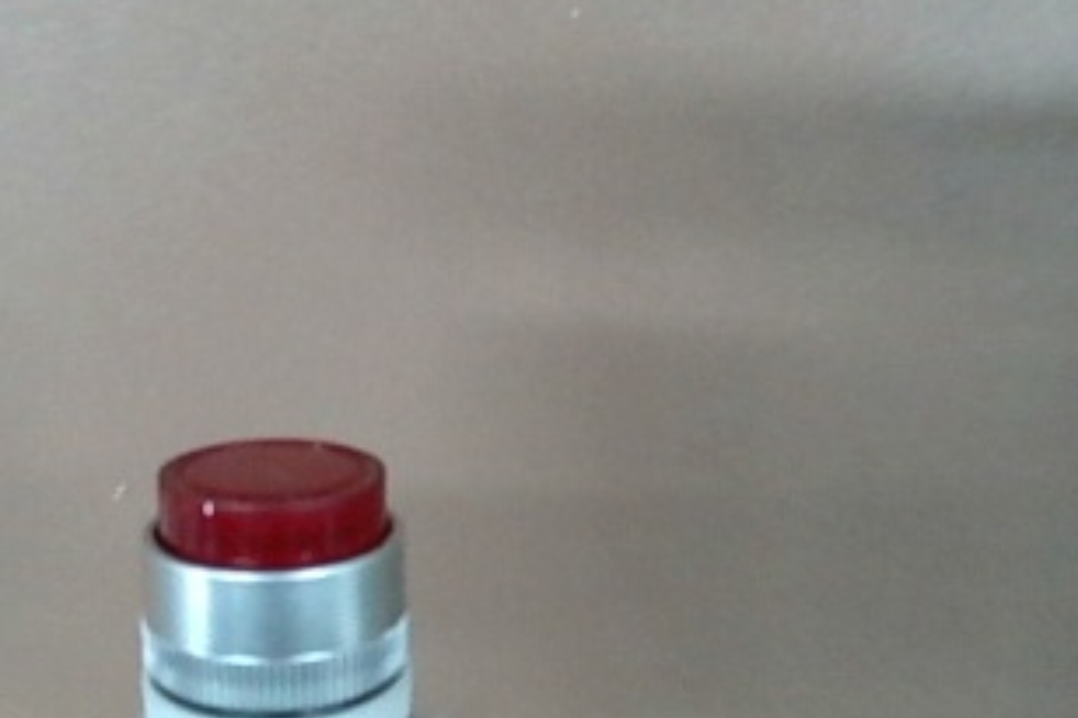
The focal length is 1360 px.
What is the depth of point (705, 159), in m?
0.28
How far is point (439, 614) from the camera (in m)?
0.30
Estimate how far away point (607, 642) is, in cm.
30.1
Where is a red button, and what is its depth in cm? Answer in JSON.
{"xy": [243, 502], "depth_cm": 13.0}
